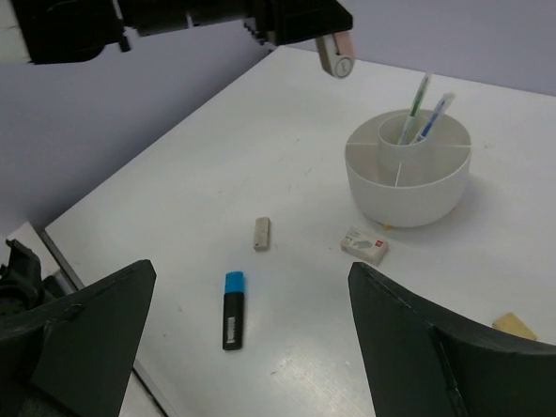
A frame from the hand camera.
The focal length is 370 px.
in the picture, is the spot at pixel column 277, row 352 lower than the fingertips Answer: Yes.
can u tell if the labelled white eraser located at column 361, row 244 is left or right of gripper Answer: right
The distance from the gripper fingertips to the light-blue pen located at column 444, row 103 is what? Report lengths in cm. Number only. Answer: 33.5
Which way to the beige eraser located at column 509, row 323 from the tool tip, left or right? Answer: right
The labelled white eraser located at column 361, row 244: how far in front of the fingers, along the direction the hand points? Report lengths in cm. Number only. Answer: 20.4
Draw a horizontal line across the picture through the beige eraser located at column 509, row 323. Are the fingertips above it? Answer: Yes.
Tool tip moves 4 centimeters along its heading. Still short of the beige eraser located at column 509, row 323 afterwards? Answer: Yes.
